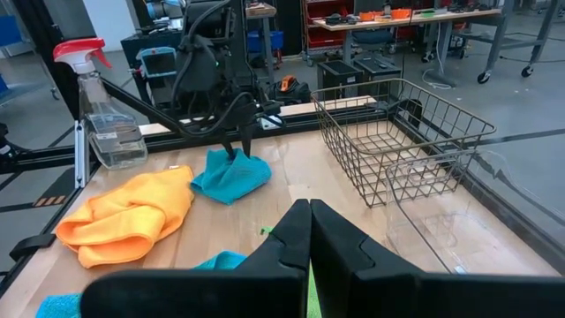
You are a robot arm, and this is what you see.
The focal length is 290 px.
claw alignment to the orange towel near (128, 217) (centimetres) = 25.0 to the left; 17.9 down
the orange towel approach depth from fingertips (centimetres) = 28.1
